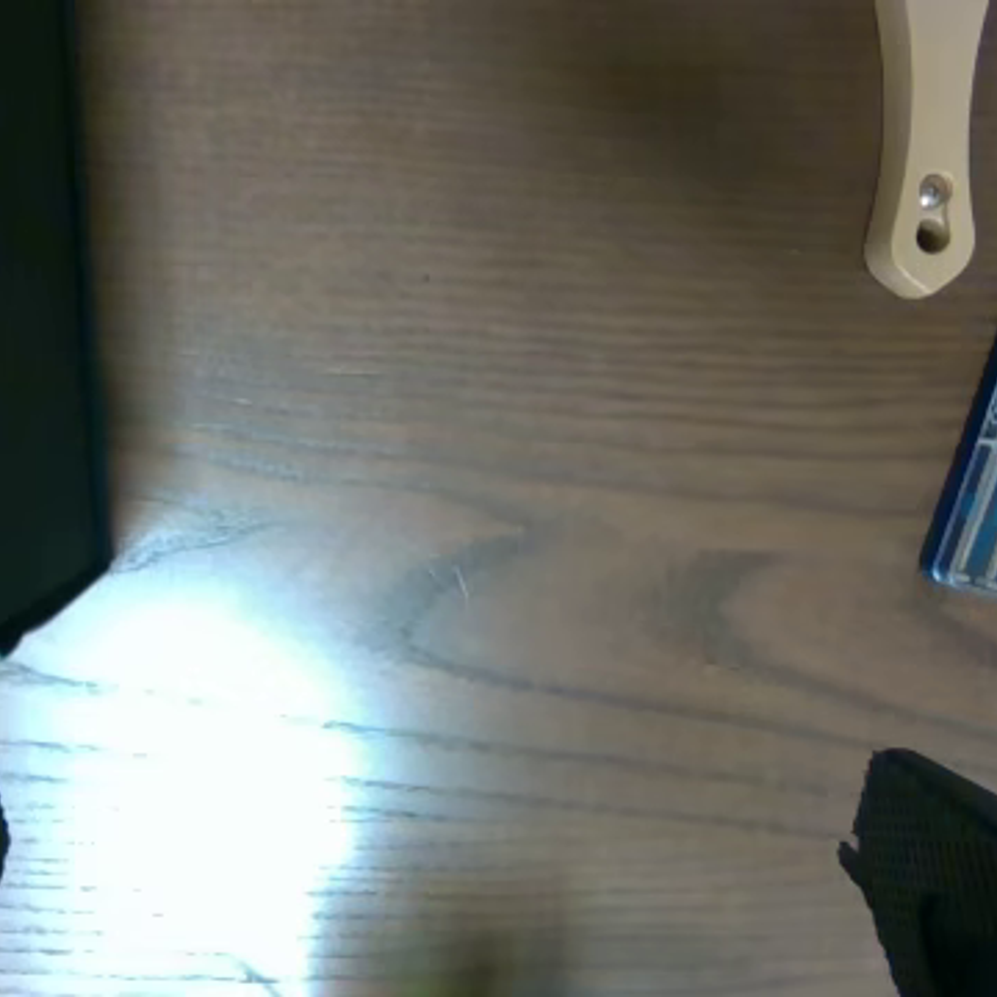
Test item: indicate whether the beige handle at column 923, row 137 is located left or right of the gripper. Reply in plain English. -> The beige handle at column 923, row 137 is positioned to the gripper's right.
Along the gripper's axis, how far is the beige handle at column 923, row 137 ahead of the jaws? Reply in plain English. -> Projected onto the approach axis, the distance from the fingertips to the beige handle at column 923, row 137 comes to 199 mm.
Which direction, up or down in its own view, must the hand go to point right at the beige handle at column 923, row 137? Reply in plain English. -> From the wrist cam's viewpoint, getting the tool on the beige handle at column 923, row 137 means going up.
